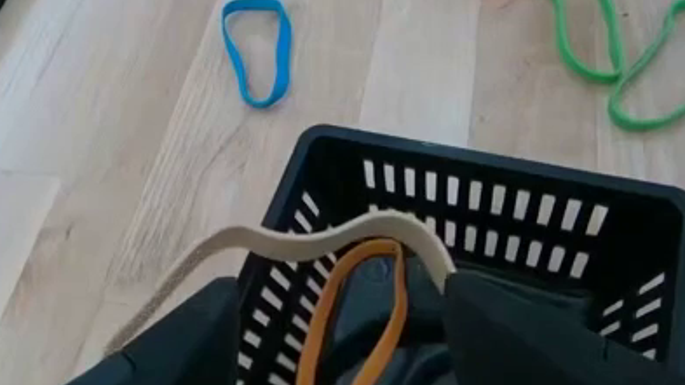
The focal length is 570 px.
Prompt: The spot at pixel (321, 105) to the spot at pixel (391, 319), how far? Measure in cm.
Response: 10.7cm

Prompt: Find the depth of the spot at pixel (276, 270). Measure in cm.
Response: 17.3cm

Prompt: Can you tell how far the spot at pixel (321, 105) is from the camera? Measure in cm.
Response: 25.0cm

Prompt: The spot at pixel (406, 364) and the spot at pixel (621, 314): distance? Measure in cm.
Response: 6.4cm

Prompt: What's the distance to the spot at pixel (391, 319) from the camera position? Measure in cm.
Response: 18.3cm

Prompt: is the camera less than 8cm away from the spot at pixel (520, 230)
Response: No

